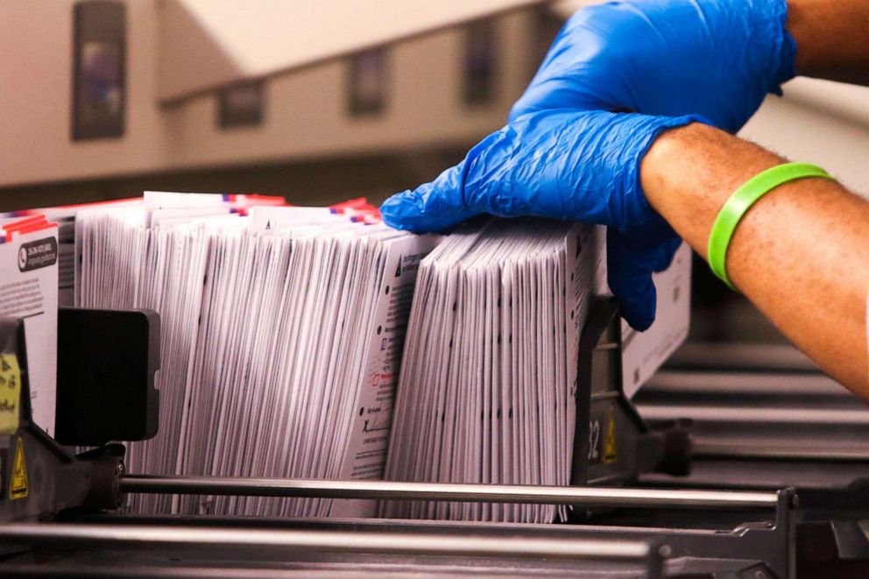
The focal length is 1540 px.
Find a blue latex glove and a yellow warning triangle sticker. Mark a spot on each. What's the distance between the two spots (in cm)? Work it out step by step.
Blue latex glove: at (561, 190), depth ≈ 74.1 cm
Yellow warning triangle sticker: at (611, 437), depth ≈ 81.5 cm
Offset across the image ≈ 13.0 cm
Depth offset = 81.5 - 74.1 = 7.4 cm
Straight-line distance = sqrt(offset across the image^2 + depth offset^2) = sqrt(13.0^2 + 7.4^2) = 15.0 cm
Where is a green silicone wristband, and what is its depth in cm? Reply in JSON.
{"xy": [745, 203], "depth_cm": 65.8}
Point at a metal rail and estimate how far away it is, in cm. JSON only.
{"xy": [455, 490], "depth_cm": 66.2}
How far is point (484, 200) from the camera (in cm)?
76.1
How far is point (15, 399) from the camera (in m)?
0.64
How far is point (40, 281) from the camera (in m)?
0.67
